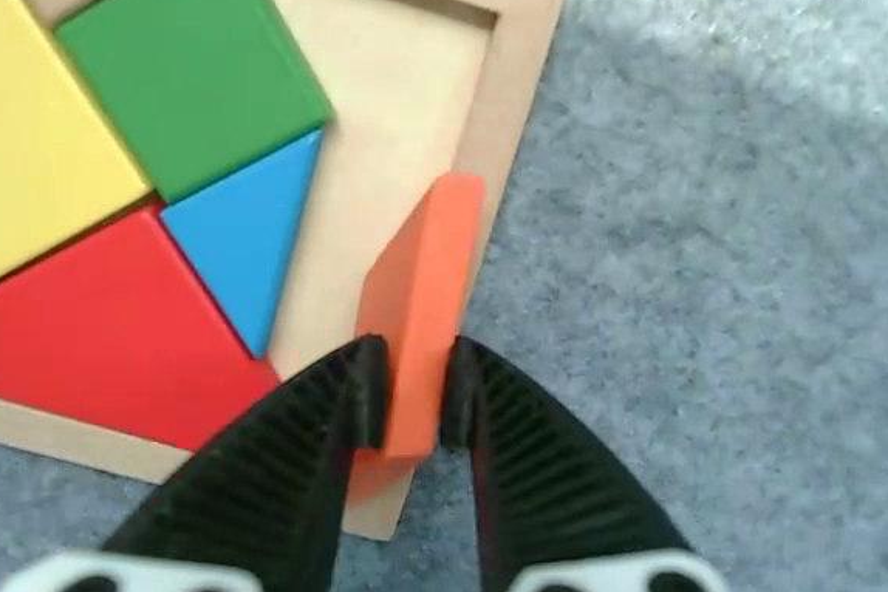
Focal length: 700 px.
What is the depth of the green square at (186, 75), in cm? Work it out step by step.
Real span ≈ 3.5 cm
Edges: (111, 119), (282, 20)
Apparent span = √((282 − 111)² + (119 − 20)²) = 198 px
Distance = focal length × real span / apparent span = 700 × 3.5 / 198 = 12.4 cm
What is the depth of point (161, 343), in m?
0.137
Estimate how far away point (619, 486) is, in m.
0.090
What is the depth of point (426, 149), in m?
0.132
